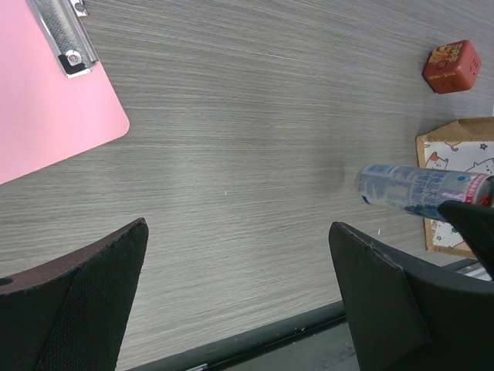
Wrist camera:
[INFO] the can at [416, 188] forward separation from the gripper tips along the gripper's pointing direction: 0.115 metres
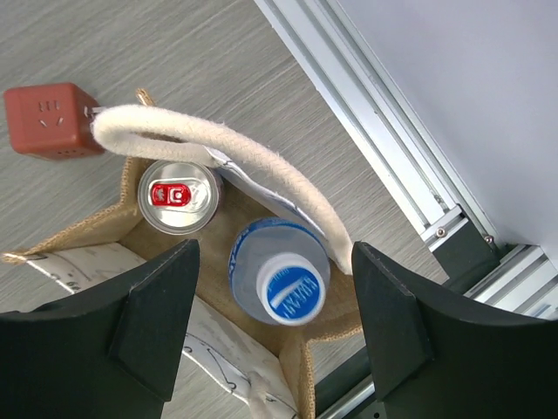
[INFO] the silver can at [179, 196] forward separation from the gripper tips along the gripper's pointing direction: 0.064 metres
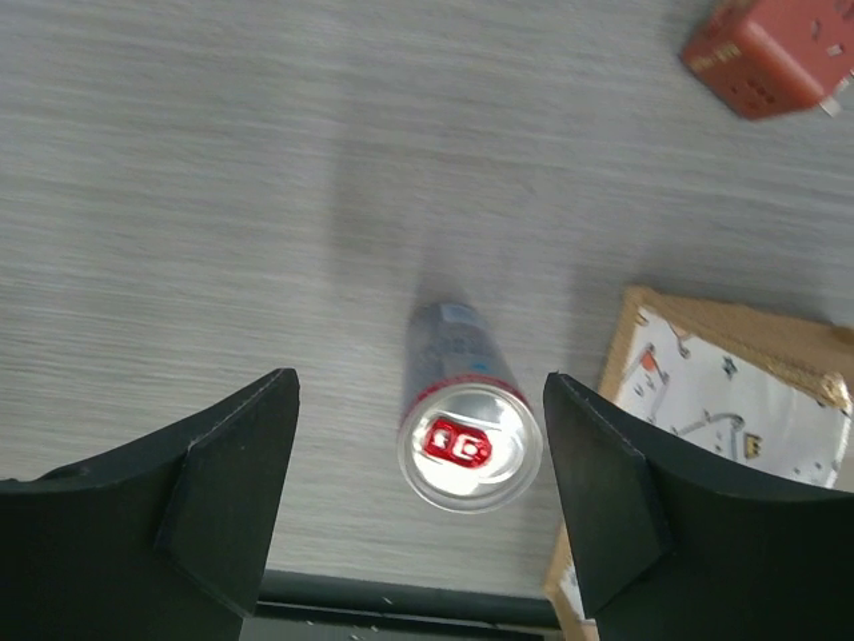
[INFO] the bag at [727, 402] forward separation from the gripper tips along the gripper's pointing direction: 0.034 metres
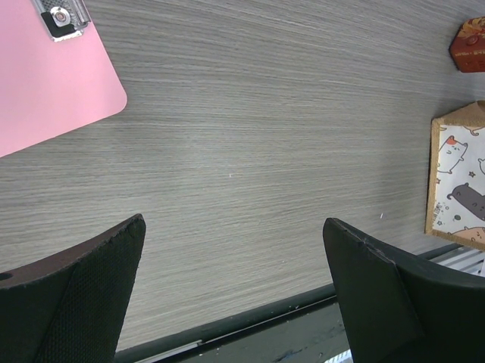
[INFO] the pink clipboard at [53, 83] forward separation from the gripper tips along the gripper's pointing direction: 0.110 metres
